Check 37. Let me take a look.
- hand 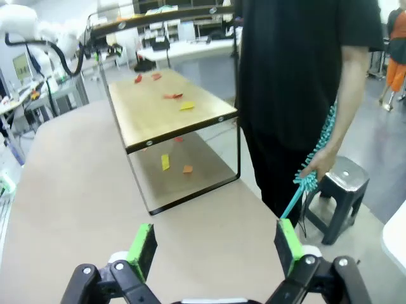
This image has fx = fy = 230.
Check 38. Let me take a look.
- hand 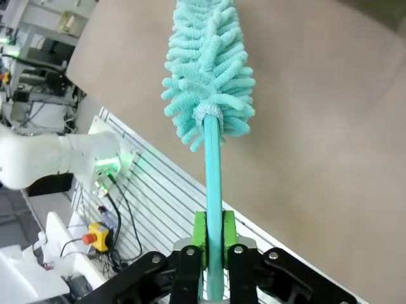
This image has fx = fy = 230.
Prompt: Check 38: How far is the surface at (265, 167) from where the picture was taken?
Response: roughly 0.360 m

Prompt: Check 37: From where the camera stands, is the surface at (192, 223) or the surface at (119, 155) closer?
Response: the surface at (192, 223)

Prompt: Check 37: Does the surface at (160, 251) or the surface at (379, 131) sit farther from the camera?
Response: the surface at (379, 131)

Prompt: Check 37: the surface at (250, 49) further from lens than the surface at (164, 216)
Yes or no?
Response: yes

